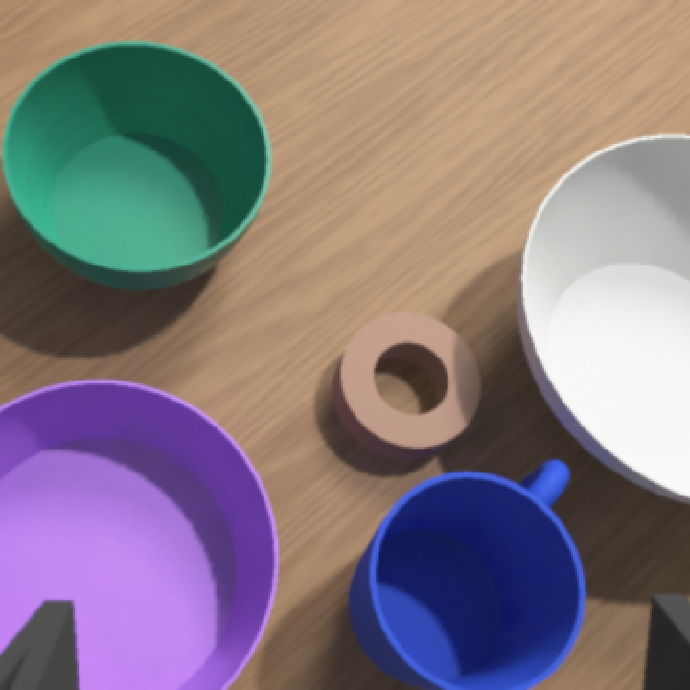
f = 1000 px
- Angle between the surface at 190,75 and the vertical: 8 degrees
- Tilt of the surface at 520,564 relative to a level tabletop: 84 degrees
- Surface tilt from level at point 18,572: 0 degrees
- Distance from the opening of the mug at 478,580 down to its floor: 62 millimeters
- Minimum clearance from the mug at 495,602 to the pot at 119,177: 119 millimeters
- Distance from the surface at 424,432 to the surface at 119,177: 176 millimeters
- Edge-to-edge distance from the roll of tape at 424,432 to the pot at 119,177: 61 millimeters
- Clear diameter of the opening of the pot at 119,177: 104 millimeters
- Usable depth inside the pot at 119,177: 45 millimeters
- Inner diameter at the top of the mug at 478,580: 71 millimeters
